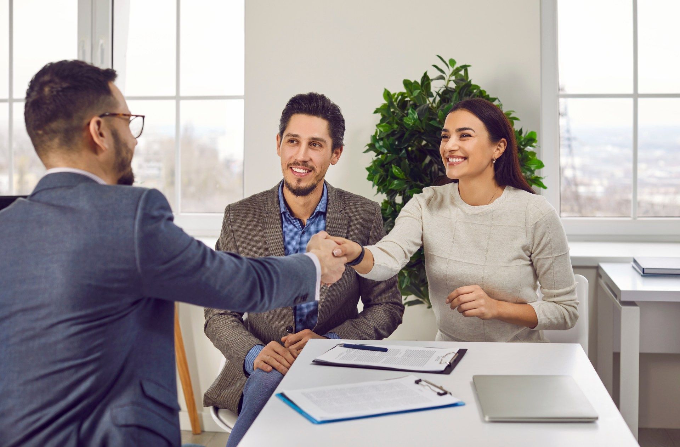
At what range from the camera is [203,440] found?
3006 mm

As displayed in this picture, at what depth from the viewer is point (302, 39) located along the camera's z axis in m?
3.10

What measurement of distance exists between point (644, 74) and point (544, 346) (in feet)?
7.01

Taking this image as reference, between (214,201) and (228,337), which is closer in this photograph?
(228,337)

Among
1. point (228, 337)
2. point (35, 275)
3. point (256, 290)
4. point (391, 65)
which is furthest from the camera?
point (391, 65)

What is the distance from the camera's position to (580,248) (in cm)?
297

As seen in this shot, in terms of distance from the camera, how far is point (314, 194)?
83.6 inches

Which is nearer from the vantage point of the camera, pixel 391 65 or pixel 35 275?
pixel 35 275

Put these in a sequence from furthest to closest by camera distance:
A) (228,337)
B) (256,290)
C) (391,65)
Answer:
(391,65) > (228,337) > (256,290)

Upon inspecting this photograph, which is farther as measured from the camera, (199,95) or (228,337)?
(199,95)

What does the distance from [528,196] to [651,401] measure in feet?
5.17

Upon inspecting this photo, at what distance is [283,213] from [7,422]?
123cm

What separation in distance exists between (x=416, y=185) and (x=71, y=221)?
181 centimetres

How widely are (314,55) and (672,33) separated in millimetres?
1880

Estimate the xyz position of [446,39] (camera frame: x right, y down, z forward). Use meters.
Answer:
(0.55, -0.95, 3.01)

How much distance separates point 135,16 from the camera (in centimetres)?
338

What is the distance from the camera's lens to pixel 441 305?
209cm

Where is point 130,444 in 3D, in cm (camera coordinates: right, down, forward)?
(-37, 39, 103)

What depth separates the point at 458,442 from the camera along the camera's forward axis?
1028 mm

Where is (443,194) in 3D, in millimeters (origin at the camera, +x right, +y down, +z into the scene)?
(384, -107, 2168)

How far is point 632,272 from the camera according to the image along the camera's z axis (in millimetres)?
2529

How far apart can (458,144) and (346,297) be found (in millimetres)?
667

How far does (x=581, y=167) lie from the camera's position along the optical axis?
3.19 metres
